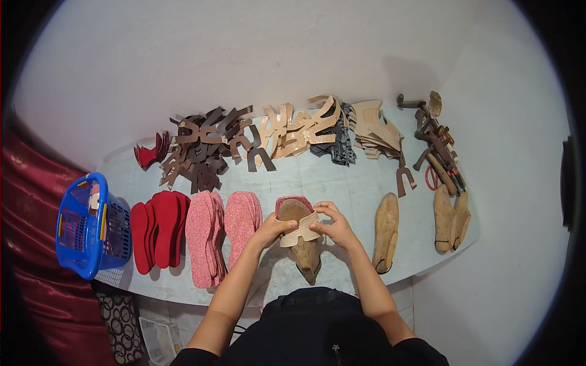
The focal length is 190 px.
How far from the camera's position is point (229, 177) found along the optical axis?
63.3 cm

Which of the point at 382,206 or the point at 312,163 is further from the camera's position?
the point at 312,163

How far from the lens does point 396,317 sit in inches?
9.66

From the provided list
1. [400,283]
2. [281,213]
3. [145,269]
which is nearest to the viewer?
[281,213]

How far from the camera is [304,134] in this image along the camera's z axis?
63.6 centimetres

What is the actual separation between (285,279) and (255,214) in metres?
0.211

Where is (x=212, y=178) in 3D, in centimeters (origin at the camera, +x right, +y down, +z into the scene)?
(-25.9, -1.9, 61.4)

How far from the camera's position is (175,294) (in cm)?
46.6

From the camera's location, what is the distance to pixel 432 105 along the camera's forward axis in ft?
1.640

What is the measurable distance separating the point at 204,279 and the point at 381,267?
48.4 cm

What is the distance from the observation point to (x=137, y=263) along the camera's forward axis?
0.433 metres

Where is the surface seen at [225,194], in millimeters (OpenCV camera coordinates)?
(-209, 36, 612)

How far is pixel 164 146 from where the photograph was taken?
66.6cm

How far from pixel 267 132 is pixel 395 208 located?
0.528m

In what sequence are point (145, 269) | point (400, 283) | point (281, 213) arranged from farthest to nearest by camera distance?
1. point (400, 283)
2. point (145, 269)
3. point (281, 213)

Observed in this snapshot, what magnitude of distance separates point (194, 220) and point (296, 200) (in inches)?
12.38

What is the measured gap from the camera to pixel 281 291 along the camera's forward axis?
0.472 meters

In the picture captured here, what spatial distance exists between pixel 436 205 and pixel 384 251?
296mm

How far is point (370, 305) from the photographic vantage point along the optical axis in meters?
0.311

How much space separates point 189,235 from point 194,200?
106mm

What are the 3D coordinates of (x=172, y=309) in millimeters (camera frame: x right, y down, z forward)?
(-924, 1000, 1037)

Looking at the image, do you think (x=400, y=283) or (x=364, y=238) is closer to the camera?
(x=364, y=238)
